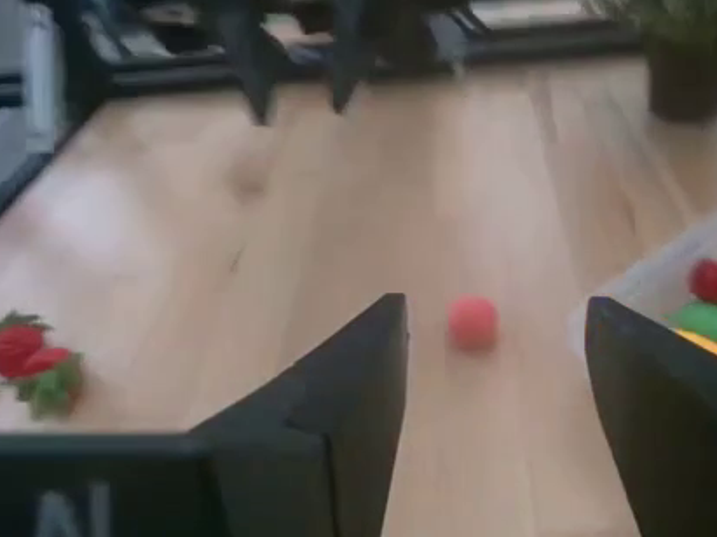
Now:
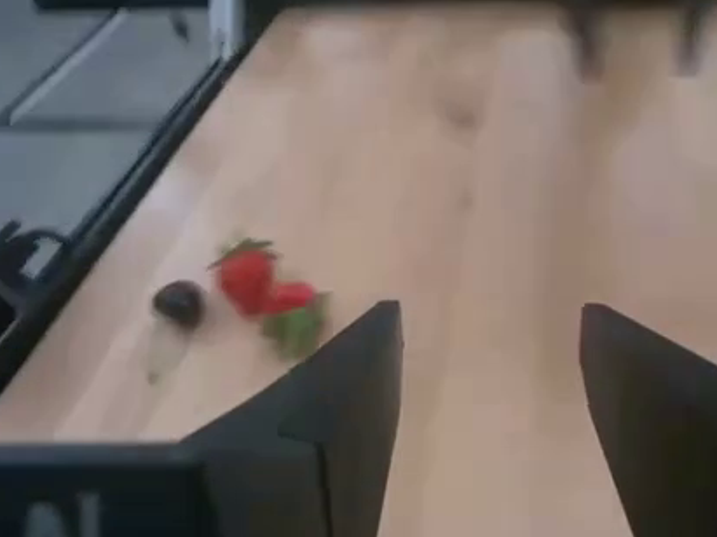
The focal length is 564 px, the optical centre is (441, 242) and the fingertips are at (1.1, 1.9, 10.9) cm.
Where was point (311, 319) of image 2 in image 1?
[57, 380]
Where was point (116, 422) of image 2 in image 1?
out of view
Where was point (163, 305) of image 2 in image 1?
out of view
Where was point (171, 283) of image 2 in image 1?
out of view
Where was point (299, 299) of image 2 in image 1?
[47, 362]
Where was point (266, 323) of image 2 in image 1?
[20, 388]
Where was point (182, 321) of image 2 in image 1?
out of view
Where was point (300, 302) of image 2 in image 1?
[48, 365]
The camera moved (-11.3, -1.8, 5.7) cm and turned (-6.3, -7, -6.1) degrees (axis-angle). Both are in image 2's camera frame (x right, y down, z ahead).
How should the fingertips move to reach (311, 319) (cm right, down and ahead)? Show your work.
Match in image 1: (57, 380)
Lens distortion: small
Corrected for the turn = (57, 380) rotated by (6.3, 7, 6.1) degrees = (148, 274)
Shift in x = 148 − 311 = -163 px
Pixels from centre = 148 − 441 = -293 px
Depth = (focal length × move right − pixels from centre × move ahead) ÷ shift = (564 × (-11.3) − (-293) × 5.7) ÷ (-163) = (-6373.2 − (-1670.1)) ÷ (-163) = -4703.1 ÷ (-163) = 28.9 cm
Right of the camera = (x − centre x) × depth ÷ focal length = (311 − 441) × 28.9 ÷ 564 = -6.7 cm
Down from the camera = (y − centre y) × depth ÷ focal length = (319 − 242) × 28.9 ÷ 564 = 3.9 cm
Offset = (right, down, depth) − fingertips = (-6.7, 3.9, 28.9) − (1.1, 1.9, 10.9) = (-7.8, 2.0, 18.0) cm
Between the fingers? no
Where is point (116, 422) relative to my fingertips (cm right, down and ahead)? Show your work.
Match in image 1: out of view, so can't triangulate
Depth ≈ 28.1 cm
Right of the camera ≈ -16.4 cm
Down from the camera ≈ 9.1 cm
Offset = (right, down, depth) − fingertips = (-16.4, 9.1, 28.1) − (1.1, 1.9, 10.9) = (-17.5, 7.2, 17.2) cm
Between the fingers? no
